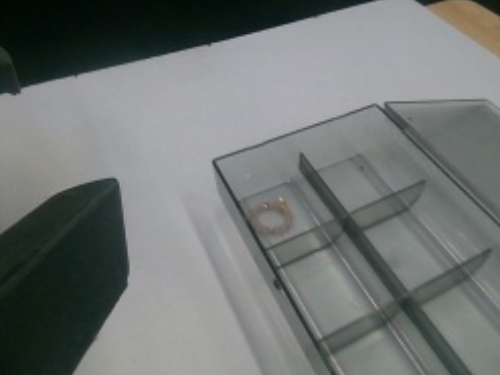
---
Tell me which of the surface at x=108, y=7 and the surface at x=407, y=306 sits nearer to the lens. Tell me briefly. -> Going with the surface at x=407, y=306.
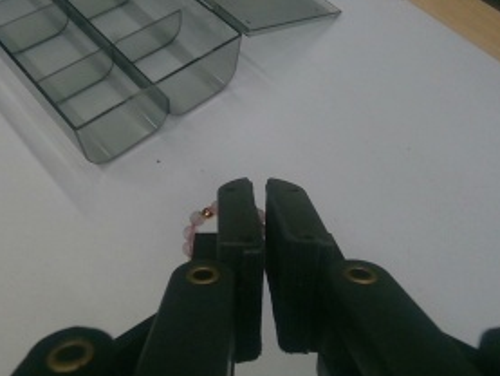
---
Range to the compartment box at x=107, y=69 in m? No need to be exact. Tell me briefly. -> Around 0.27 m.
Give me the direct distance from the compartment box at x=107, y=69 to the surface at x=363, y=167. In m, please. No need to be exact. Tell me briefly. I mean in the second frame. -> Straight line: 0.19 m.
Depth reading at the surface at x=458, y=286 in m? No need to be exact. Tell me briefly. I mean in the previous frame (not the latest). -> 0.26 m or so.
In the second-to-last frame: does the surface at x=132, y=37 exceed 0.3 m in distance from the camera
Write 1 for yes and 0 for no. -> 1
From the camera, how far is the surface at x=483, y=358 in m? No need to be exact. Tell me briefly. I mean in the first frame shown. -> 0.22 m.
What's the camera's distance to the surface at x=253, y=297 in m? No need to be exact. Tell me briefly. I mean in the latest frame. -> Roughly 0.08 m.
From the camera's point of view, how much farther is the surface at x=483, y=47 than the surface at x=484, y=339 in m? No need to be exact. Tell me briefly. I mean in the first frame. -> 0.20 m behind.
